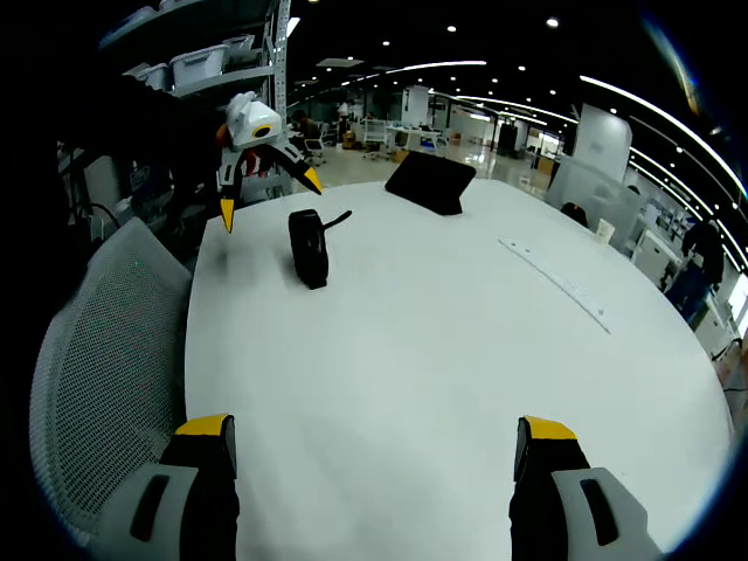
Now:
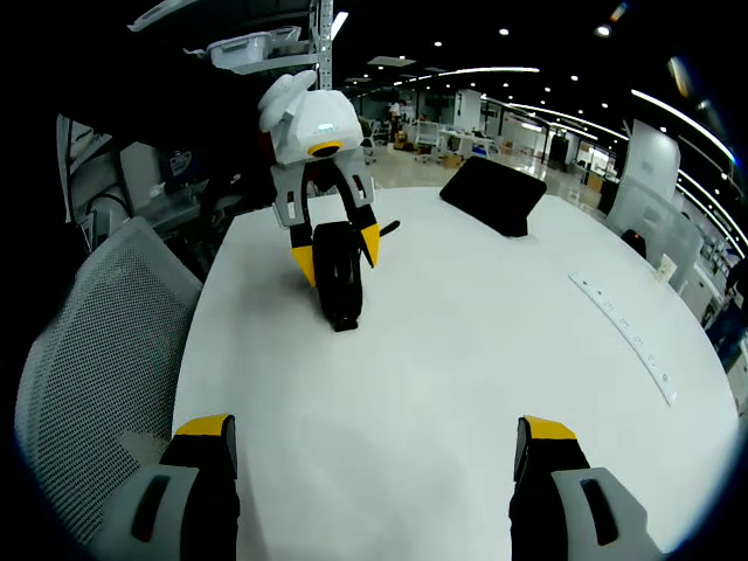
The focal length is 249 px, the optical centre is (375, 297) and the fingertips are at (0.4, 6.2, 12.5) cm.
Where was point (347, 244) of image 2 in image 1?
[316, 227]
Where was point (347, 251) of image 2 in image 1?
[316, 229]
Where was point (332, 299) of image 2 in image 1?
[307, 271]
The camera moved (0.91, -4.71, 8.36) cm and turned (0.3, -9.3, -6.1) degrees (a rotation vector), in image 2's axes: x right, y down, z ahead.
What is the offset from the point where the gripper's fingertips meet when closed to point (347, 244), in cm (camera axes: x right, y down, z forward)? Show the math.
Match in image 1: (316, 227)
Lens distortion: too large to triangulate
Depth by eye: about 23.0 cm
Right of the camera = (x - centre x) * depth / focal length = (347 - 375) * 23.0 / 249 = -2.6 cm
Down from the camera = (y - centre y) * depth / focal length = (244 - 297) * 23.0 / 249 = -4.9 cm
From the fingertips = (right, down, depth) - fingertips = (-2.6, -4.9, 23.0) - (0.4, 6.2, 12.5) = (-3.0, -11.1, 10.5) cm
If I closed now, would that point be between the fingertips? no
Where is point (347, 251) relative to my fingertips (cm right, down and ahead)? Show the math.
Match in image 1: (316, 229)
Lens distortion: too large to triangulate
Depth by eye: about 22.9 cm
Right of the camera = (x - centre x) * depth / focal length = (347 - 375) * 22.9 / 249 = -2.6 cm
Down from the camera = (y - centre y) * depth / focal length = (251 - 297) * 22.9 / 249 = -4.2 cm
From the fingertips = (right, down, depth) - fingertips = (-2.6, -4.2, 22.9) - (0.4, 6.2, 12.5) = (-3.0, -10.4, 10.4) cm
If I closed now, would that point be between the fingertips? no
